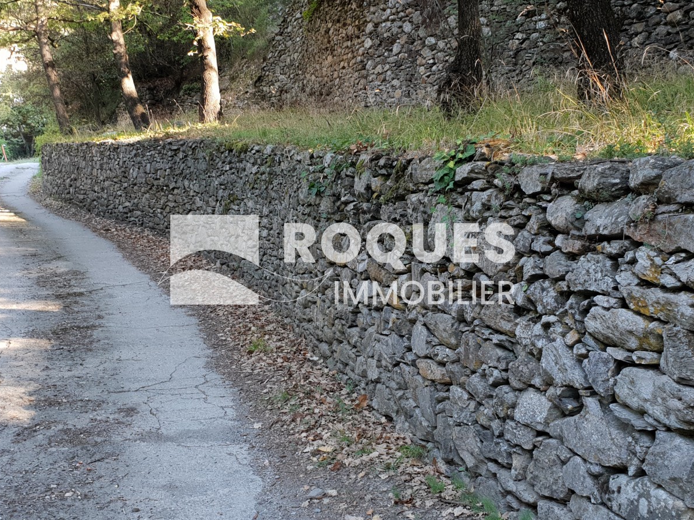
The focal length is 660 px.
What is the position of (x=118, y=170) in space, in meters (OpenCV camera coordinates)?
(-6.11, -2.38, 17.48)

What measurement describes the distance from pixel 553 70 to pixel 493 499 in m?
7.98

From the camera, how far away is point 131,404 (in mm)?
6864

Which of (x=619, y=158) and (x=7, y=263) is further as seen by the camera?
(x=7, y=263)

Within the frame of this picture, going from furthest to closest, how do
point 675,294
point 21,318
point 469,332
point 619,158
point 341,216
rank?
point 21,318 > point 341,216 > point 469,332 > point 619,158 > point 675,294

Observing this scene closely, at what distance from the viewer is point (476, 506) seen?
15.6ft

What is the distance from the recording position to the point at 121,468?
562cm

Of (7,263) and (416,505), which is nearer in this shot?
(416,505)

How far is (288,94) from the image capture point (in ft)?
64.3

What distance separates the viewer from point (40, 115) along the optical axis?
1726 inches

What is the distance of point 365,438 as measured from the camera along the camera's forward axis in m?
6.08

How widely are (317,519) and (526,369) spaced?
6.49ft

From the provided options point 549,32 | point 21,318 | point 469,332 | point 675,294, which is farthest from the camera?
point 549,32

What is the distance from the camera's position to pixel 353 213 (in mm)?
6881

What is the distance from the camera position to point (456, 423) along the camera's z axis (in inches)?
202

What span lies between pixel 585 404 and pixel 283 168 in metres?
6.00

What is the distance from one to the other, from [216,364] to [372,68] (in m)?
9.61

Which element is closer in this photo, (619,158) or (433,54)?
(619,158)

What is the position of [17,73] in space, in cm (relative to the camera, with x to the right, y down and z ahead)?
(-1642, -929, 3250)

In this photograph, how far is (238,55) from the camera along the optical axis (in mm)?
24512

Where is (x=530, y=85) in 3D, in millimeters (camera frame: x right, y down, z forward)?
(2666, -2544, 9649)

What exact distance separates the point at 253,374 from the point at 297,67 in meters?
13.5

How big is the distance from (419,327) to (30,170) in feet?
117
